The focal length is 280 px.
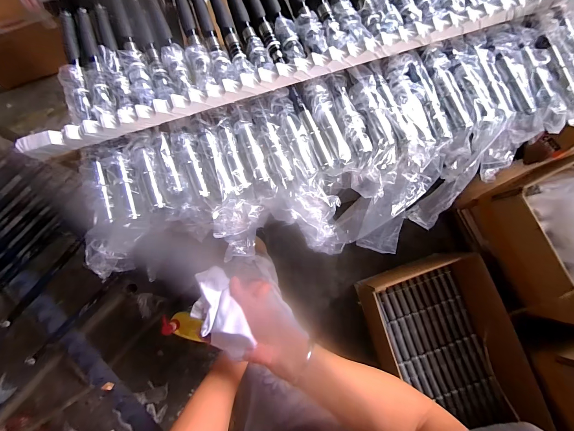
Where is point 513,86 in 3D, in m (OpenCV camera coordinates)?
(0.375, -0.214, 0.468)

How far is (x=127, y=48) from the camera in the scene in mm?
473

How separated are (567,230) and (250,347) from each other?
87.9 centimetres

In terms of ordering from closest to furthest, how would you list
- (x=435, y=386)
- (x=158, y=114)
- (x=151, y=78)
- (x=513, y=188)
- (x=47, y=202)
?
1. (x=158, y=114)
2. (x=151, y=78)
3. (x=47, y=202)
4. (x=513, y=188)
5. (x=435, y=386)

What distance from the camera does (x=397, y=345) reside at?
91.9cm

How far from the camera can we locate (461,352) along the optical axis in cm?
91.8

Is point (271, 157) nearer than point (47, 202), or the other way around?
point (271, 157)

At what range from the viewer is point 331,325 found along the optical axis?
3.270 feet

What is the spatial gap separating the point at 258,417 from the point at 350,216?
388mm

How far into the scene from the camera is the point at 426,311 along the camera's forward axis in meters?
0.94

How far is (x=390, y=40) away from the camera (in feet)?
1.44

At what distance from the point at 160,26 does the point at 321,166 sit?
0.37 meters

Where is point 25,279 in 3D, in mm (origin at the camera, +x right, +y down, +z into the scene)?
(-496, 122, 508)

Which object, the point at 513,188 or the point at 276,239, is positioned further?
the point at 276,239

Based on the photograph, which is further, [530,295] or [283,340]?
[530,295]

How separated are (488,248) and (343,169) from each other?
2.210ft

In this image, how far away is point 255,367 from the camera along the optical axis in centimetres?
47.4

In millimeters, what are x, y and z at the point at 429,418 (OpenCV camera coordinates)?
(164, 234, 317)

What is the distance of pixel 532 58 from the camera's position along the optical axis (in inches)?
18.49

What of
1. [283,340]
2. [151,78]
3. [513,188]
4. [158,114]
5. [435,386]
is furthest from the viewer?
[435,386]

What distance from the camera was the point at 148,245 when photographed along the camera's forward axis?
51.1cm

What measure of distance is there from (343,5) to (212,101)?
0.965ft

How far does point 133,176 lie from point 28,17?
0.87m
